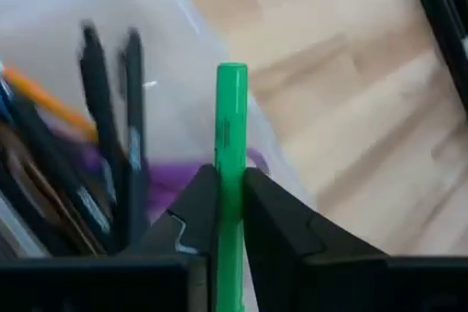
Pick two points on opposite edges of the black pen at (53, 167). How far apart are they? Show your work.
Real span: about 1.2 cm
Endpoints: (45, 174), (67, 157)
Span in the image = sqrt((67 - 45)^2 + (174 - 157)^2) = 28 px
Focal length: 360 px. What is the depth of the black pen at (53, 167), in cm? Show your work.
Depth = focal length * real span / span in the image = 360 * 1.2 / 28 = 15.4 cm
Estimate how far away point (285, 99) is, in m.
0.26
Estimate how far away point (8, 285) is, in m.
0.04
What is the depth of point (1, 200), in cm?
16.3
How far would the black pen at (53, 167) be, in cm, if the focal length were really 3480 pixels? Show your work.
Depth = focal length * real span / span in the image = 3480 * 1.2 / 28 = 149.1 cm
